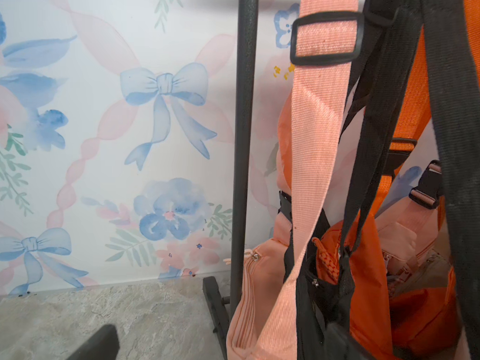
[request] Sanity check: how long is the black plastic buckle seen at x=335, y=15 really, in centimeters? A rough figure will do.
[reply] around 4 centimeters
[request] What distance separates the black post seen at x=249, y=20 from the camera, in centimeters? A rough figure will do.
[reply] around 17 centimeters
